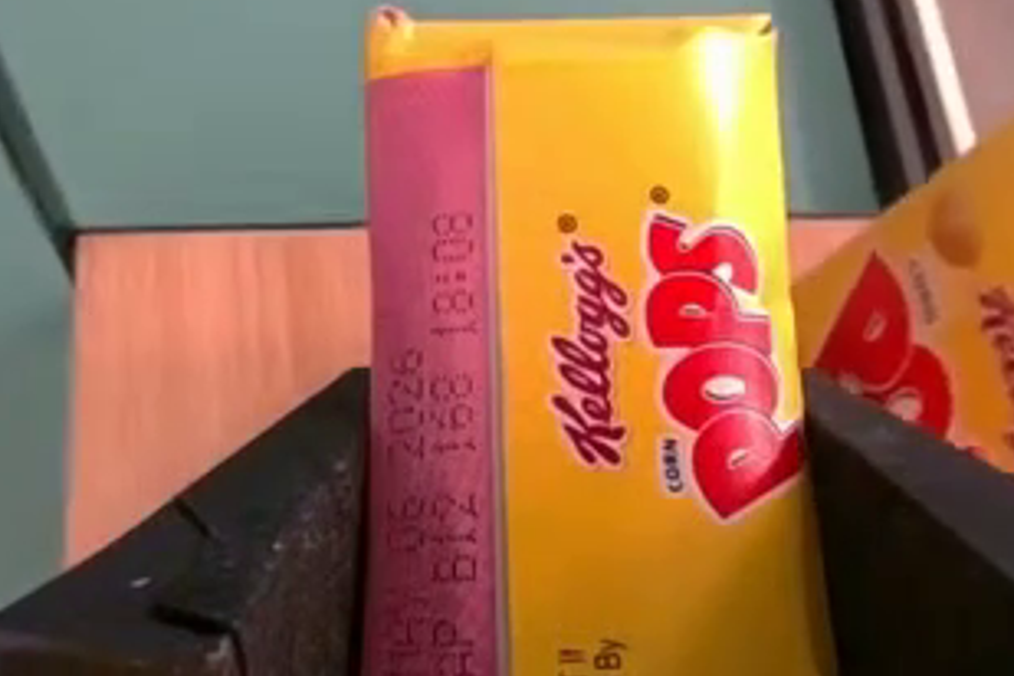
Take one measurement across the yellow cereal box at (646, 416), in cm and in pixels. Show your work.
True size ~ 3.6 cm
Edge pixels: (372, 416), (799, 416)
Size in pixels = 799 - 372 = 427 px
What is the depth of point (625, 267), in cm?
9.0
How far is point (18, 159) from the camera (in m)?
0.184
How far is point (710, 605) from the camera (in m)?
0.083
